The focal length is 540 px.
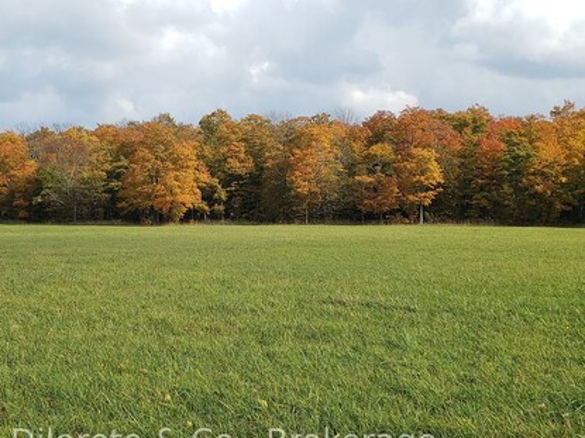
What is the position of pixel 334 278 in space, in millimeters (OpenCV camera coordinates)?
(1020, 1486, 13762)

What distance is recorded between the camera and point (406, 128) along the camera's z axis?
2453 inches

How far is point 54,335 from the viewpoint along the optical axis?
7.19 meters

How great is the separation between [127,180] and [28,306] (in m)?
53.8

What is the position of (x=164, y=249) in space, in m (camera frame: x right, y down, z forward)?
(-5.57, 1.34, 22.89)

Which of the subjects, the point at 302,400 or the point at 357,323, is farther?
the point at 357,323

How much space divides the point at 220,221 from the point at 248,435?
199 feet

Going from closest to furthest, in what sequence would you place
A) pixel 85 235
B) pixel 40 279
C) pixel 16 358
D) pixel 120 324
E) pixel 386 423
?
pixel 386 423 → pixel 16 358 → pixel 120 324 → pixel 40 279 → pixel 85 235

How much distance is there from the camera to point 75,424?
13.8 ft

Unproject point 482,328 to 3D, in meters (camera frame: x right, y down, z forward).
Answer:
(2.67, 1.57, 8.06)

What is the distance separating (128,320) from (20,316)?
198cm

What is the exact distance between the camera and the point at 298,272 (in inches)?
591

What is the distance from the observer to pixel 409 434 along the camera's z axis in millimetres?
4262

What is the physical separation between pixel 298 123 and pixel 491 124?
23.6 metres

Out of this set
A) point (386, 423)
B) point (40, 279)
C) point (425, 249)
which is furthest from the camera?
point (425, 249)

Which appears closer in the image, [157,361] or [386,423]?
[386,423]

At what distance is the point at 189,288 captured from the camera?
11874mm

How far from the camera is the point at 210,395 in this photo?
16.1 ft

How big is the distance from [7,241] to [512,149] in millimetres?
49177

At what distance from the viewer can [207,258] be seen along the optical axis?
18947 millimetres

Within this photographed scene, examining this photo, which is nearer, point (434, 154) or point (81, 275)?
point (81, 275)

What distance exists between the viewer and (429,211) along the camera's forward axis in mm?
63810

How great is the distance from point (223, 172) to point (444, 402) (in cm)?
6419
